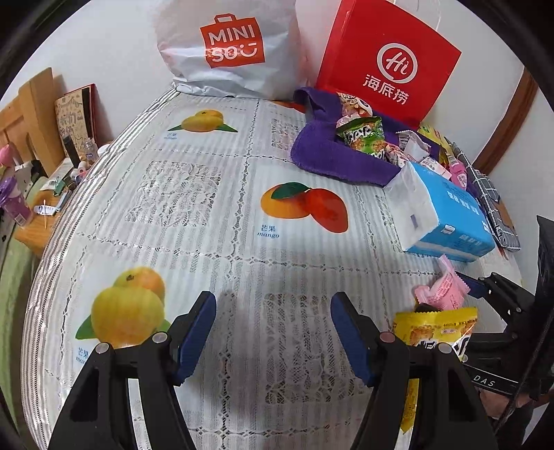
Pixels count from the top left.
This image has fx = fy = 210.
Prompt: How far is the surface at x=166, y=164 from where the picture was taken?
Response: 7.3 inches

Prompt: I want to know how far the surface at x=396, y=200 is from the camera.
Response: 8.0 inches

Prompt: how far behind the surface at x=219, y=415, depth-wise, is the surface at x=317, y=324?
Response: 1.7 inches

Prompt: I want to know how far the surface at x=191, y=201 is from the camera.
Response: 6.5 inches

